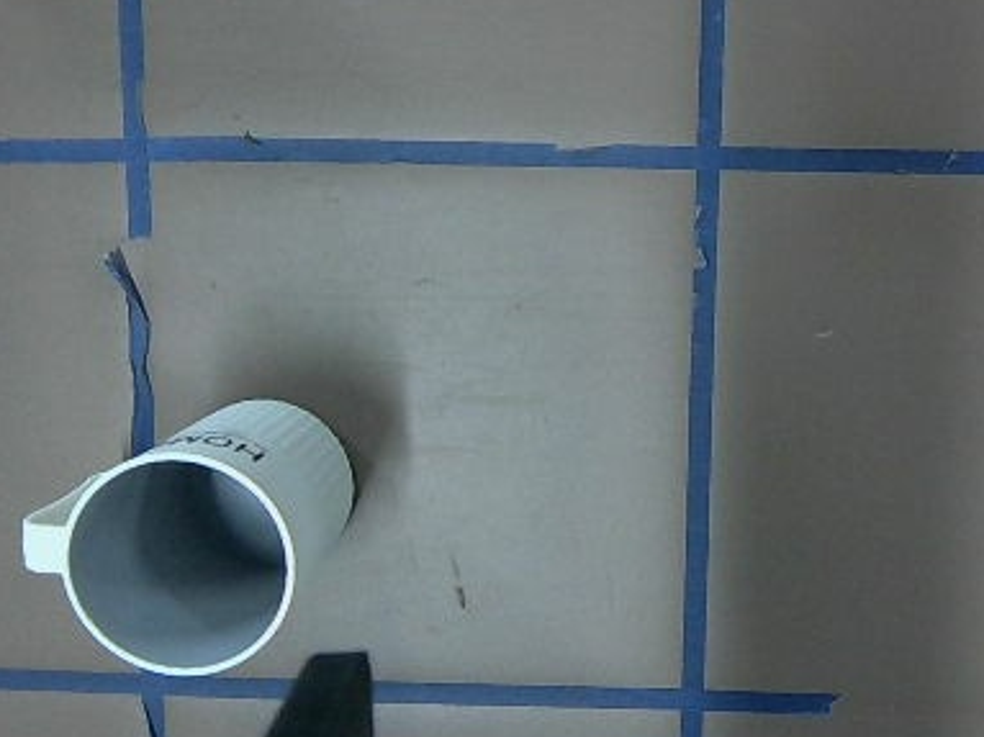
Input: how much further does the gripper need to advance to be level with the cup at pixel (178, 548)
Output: 0.326 m.
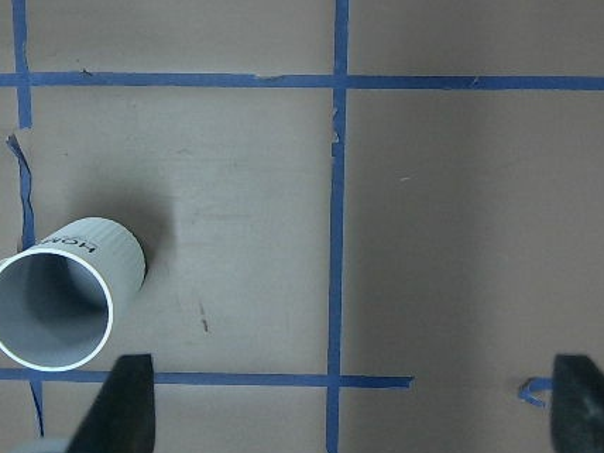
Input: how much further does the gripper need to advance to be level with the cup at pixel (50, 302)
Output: 0.323 m.
